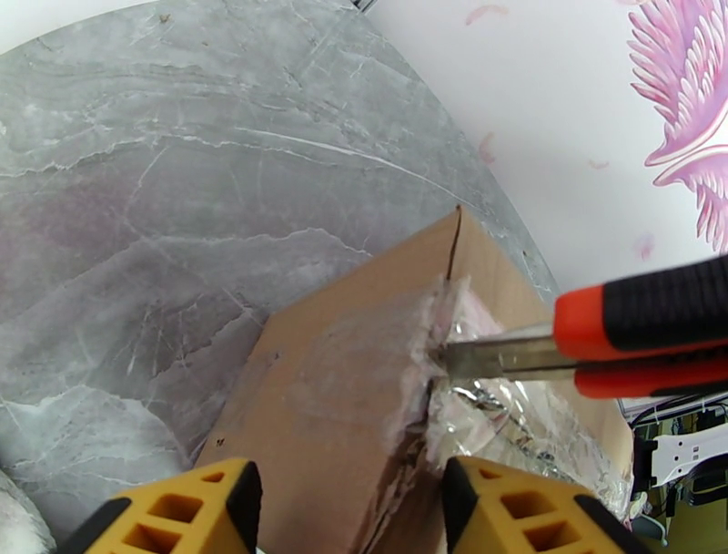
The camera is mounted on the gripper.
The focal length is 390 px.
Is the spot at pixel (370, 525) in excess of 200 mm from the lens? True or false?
false
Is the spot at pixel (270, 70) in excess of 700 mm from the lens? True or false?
false
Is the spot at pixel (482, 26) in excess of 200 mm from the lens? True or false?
true
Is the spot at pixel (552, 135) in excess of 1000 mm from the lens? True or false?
false
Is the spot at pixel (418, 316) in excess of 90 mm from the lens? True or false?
true
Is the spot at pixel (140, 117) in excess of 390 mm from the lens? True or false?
false
